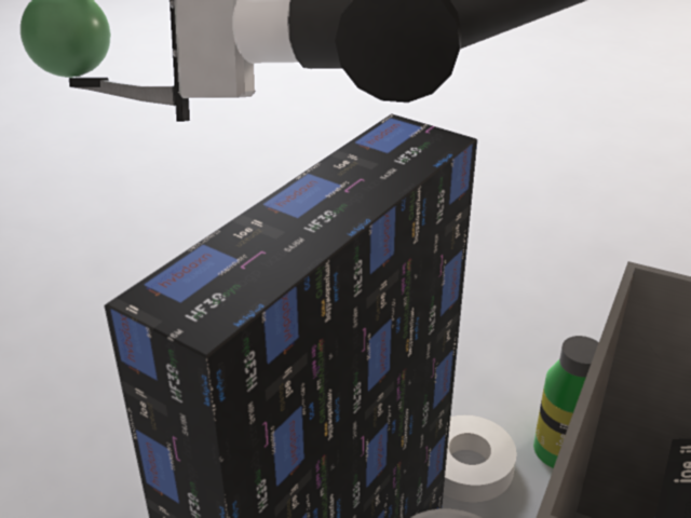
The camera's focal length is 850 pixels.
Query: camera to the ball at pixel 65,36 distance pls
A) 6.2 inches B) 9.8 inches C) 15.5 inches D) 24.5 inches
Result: D)
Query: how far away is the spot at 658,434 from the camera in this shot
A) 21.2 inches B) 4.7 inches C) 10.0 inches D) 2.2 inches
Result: A)
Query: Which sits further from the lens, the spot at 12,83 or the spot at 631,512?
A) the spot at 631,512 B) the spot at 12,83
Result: B)
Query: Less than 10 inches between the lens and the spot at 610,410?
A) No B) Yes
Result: A)
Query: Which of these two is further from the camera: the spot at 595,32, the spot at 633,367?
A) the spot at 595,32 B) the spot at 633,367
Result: A)
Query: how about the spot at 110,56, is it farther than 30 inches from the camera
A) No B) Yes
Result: B)
